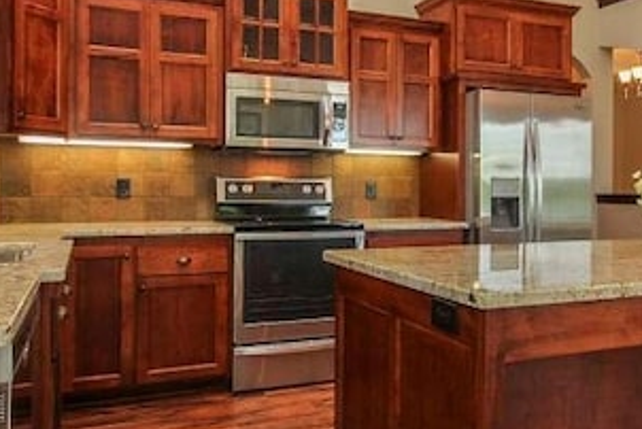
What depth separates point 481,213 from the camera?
4.14m

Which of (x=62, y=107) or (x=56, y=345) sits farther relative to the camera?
(x=62, y=107)

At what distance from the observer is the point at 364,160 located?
4545 millimetres

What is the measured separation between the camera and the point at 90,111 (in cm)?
371

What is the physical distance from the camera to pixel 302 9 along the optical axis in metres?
3.96

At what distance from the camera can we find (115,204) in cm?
408

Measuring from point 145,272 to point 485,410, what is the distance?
2390mm

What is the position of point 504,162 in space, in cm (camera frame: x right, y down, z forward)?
(121, -35, 416)

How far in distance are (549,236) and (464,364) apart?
9.65 ft

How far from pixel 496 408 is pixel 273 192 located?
9.11 ft

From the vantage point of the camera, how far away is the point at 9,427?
3.92 feet

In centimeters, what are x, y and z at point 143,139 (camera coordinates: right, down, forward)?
(-100, -44, 381)

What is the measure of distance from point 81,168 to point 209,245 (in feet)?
3.31

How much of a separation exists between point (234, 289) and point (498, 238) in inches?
68.0

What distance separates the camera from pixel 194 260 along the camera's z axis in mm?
3598

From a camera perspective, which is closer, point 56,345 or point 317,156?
point 56,345

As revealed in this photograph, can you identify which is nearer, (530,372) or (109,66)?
(530,372)

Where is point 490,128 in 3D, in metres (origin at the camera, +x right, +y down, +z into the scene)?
(1.11, -0.57, 4.14)

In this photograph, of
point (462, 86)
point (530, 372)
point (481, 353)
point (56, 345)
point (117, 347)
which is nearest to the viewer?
point (481, 353)

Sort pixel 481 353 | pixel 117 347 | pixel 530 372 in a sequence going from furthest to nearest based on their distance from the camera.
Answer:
pixel 117 347 → pixel 530 372 → pixel 481 353

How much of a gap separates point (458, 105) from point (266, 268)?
5.56ft

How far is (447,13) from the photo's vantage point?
14.1ft

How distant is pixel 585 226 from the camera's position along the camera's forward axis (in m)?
4.35
